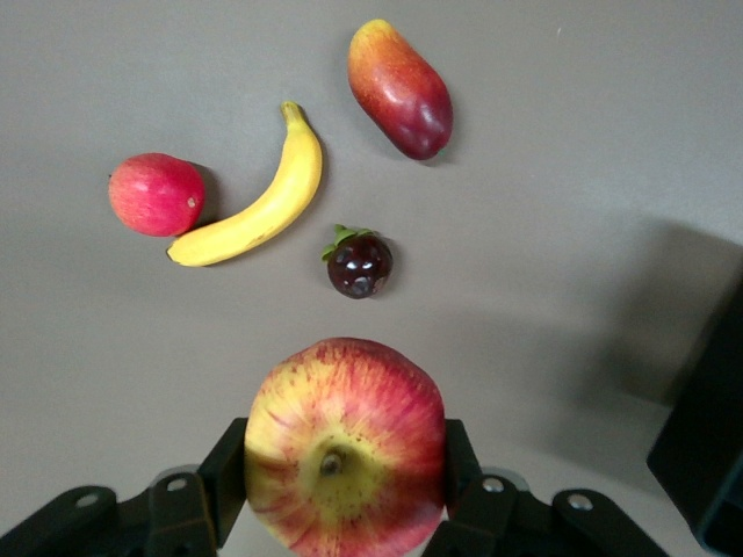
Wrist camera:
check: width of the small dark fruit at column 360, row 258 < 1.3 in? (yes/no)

No

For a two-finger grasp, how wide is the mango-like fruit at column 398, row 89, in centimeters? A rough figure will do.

6 cm

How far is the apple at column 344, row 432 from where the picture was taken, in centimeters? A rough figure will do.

13 cm

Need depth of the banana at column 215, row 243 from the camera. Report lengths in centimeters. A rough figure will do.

42 cm

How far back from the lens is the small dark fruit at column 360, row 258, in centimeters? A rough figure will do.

39 cm

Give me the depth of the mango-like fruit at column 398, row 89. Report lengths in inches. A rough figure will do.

14 in

